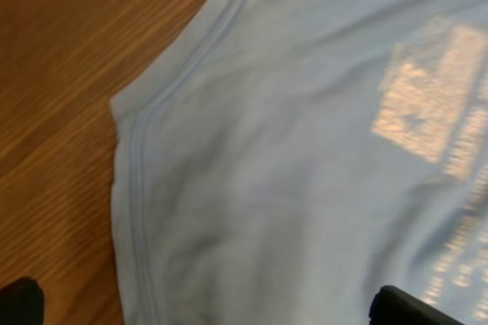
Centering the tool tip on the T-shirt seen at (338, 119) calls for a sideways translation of 3.4 in to the right.
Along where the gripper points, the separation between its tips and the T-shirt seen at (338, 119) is 6.1 in.
